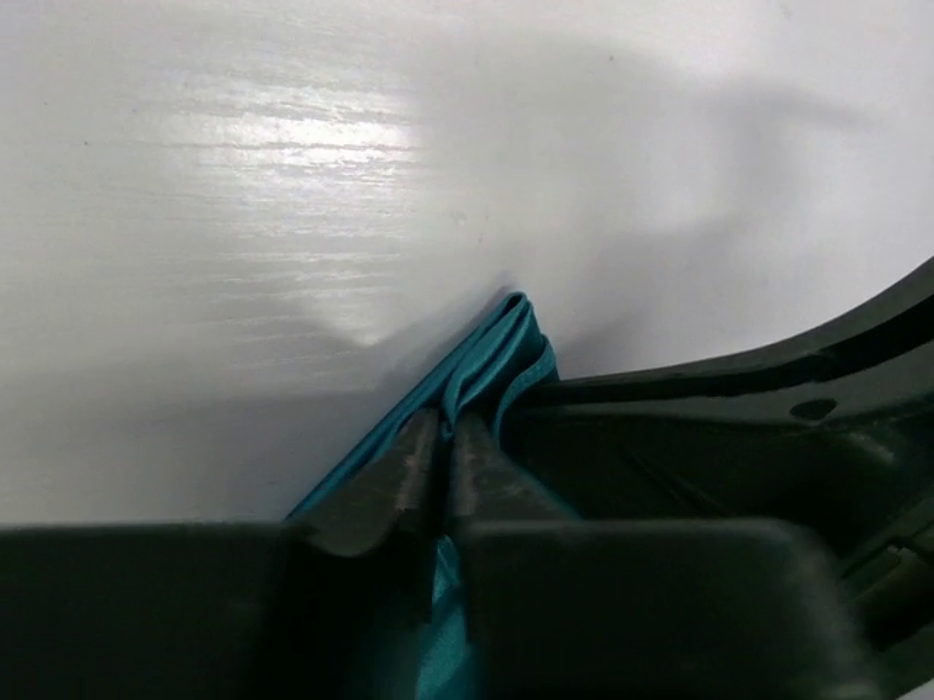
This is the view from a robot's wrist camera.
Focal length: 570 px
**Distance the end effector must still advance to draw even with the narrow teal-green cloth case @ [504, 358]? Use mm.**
20mm.

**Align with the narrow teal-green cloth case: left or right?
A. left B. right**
B.

